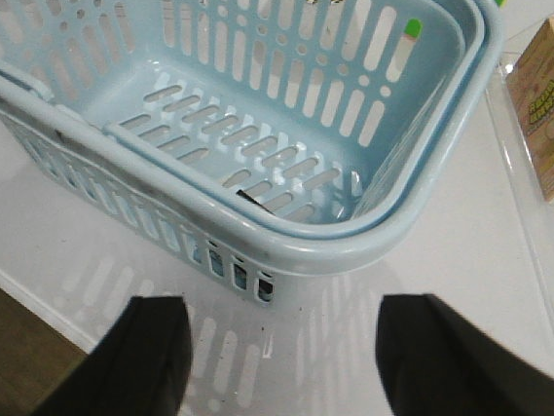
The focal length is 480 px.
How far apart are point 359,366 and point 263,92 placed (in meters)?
0.250

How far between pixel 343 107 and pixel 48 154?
9.14 inches

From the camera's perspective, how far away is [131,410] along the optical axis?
76mm

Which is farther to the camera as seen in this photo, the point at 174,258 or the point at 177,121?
the point at 177,121

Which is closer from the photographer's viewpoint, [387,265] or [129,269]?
[129,269]

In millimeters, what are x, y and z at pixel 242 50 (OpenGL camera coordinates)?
(-31, 142, -429)

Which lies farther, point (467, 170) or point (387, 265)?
point (467, 170)

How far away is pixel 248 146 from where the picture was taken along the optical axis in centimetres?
43.9

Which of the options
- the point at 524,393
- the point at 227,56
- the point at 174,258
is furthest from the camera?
the point at 227,56

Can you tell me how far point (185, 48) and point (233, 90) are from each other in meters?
0.061

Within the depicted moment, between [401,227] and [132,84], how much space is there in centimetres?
34.5

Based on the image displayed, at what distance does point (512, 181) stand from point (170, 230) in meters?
0.325

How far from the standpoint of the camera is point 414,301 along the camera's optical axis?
0.109m

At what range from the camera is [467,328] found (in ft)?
0.306

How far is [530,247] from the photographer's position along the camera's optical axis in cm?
42.6

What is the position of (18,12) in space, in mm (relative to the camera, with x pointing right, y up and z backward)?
(-179, 136, -332)

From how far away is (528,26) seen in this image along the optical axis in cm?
57.7

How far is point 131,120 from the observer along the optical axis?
1.452ft

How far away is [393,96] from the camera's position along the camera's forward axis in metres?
0.367

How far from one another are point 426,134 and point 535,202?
0.274 m

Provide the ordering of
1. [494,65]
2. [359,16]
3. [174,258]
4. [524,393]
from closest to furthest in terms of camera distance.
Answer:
1. [524,393]
2. [494,65]
3. [359,16]
4. [174,258]

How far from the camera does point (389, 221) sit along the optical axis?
0.675 feet

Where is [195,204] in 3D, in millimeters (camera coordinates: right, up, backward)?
(-35, 2, -203)
